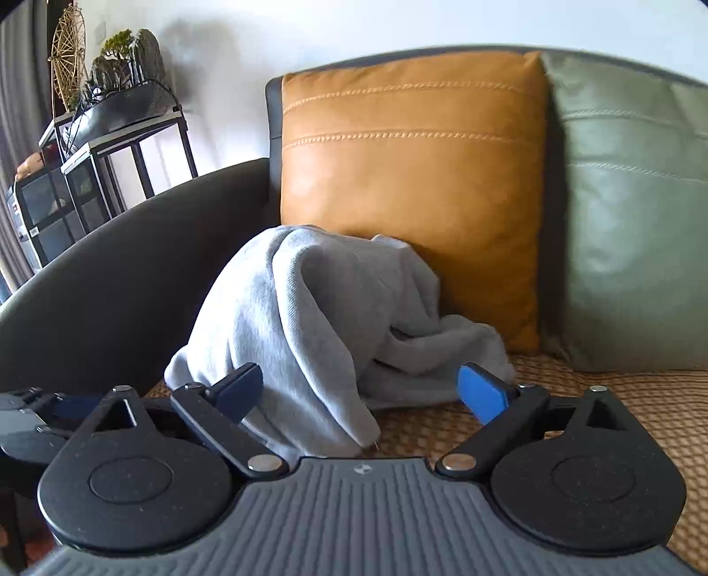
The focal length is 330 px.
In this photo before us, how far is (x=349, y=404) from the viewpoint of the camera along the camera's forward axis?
0.224m

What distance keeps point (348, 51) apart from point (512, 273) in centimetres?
51.1

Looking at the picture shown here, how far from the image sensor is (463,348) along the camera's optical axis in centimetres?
33.5

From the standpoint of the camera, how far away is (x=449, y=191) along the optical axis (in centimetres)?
35.6

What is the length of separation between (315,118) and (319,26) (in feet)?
1.011

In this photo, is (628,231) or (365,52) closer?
(628,231)

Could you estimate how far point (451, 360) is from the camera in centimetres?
33.4

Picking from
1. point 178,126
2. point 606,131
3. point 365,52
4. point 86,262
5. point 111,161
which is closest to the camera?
point 606,131

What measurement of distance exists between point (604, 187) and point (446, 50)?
0.330m

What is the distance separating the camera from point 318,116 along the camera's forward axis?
0.414 metres

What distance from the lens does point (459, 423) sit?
0.323 metres

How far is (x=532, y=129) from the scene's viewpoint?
1.044ft

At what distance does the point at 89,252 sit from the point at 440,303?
527 mm

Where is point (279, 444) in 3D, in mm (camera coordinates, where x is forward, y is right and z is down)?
(267, -75, 143)

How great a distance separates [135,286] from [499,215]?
0.529m

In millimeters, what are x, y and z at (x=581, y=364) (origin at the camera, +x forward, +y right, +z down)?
(361, 288, 104)

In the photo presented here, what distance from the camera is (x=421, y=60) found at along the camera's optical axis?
1.153 ft

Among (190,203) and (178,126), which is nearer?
(190,203)

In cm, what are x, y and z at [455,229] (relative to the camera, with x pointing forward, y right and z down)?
(36.6, 10.6, -6.4)

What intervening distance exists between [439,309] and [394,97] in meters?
0.270

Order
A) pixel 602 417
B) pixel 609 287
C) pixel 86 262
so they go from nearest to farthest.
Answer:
pixel 602 417, pixel 609 287, pixel 86 262

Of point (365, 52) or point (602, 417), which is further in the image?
point (365, 52)

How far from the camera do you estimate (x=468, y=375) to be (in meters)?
0.123
